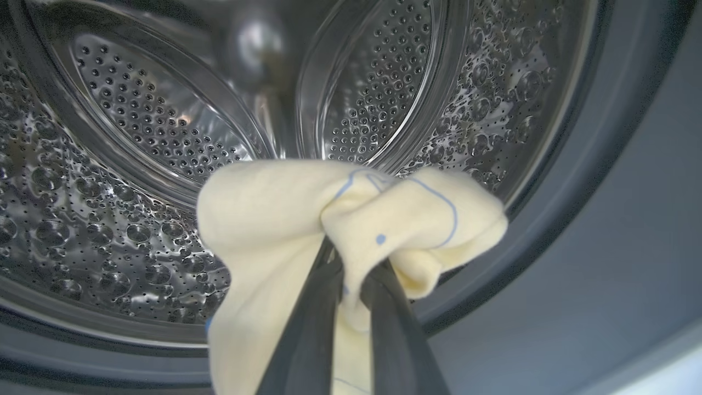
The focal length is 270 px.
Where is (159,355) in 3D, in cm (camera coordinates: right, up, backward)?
(-12.2, -10.7, -16.9)

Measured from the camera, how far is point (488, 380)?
0.120 metres

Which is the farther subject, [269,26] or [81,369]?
[269,26]

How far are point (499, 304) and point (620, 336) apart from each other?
45mm

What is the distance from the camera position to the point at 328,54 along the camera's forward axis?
1.018 ft

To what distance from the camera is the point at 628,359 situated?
86mm

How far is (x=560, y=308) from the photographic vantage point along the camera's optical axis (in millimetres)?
107

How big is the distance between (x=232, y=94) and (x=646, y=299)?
37.2 centimetres

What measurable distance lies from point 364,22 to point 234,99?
0.589 feet

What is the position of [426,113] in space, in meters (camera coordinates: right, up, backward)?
(0.102, 0.101, -0.354)

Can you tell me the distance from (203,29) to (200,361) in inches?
11.70

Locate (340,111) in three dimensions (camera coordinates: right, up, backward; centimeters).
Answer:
(-1.2, 10.4, -35.8)

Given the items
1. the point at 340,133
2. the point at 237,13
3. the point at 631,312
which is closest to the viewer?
the point at 631,312

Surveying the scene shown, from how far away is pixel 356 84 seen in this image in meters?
0.340

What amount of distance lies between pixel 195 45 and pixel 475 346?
354 mm

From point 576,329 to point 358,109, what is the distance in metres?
0.314

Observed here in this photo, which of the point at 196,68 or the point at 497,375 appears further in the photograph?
the point at 196,68

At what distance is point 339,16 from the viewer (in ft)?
0.943

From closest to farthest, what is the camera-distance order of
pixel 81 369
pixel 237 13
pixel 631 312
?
pixel 631 312 → pixel 81 369 → pixel 237 13

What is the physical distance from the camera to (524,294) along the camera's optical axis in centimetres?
12.0

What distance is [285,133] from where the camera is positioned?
36.0cm

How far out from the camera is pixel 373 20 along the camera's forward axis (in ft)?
0.993

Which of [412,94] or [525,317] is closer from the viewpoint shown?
[525,317]
